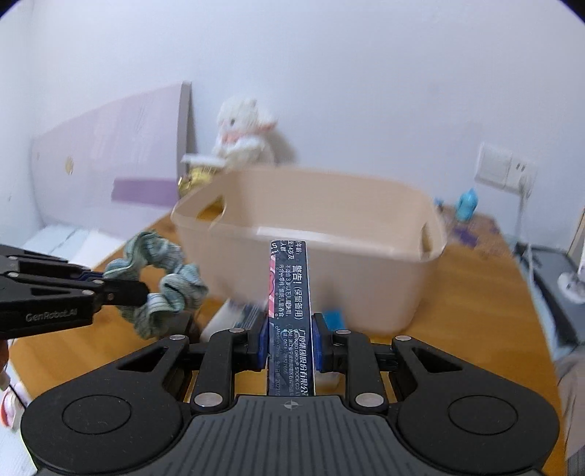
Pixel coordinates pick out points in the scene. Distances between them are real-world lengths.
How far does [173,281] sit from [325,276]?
13.2 centimetres

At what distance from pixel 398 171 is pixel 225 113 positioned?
44.2 centimetres

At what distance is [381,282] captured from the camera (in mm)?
237

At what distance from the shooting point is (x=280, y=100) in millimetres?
613

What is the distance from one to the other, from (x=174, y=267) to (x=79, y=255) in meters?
1.033

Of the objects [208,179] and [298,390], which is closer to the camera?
[298,390]

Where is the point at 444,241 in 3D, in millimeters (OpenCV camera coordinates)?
(149, -15, 237)

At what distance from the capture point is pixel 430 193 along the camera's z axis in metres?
0.610

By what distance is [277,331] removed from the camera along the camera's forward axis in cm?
12.4

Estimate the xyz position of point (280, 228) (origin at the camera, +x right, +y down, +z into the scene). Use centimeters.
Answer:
(-2.0, -4.7, 46.6)

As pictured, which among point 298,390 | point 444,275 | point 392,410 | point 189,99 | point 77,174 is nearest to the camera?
point 392,410

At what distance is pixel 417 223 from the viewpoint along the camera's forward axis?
0.357 m

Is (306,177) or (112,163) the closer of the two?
(306,177)

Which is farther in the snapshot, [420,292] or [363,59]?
[363,59]

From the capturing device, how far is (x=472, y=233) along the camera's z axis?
49.3cm

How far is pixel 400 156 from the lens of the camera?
59.1 centimetres

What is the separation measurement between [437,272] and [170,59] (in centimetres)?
90.0

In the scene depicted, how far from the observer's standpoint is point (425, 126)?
0.528 metres

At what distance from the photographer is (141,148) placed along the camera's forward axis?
73.5cm

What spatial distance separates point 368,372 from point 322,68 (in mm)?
667

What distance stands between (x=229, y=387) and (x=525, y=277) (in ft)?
2.192

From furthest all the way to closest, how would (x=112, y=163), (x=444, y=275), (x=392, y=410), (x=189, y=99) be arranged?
1. (x=112, y=163)
2. (x=189, y=99)
3. (x=444, y=275)
4. (x=392, y=410)

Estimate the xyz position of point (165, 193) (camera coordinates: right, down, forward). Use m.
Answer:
(-0.392, -0.195, 0.764)
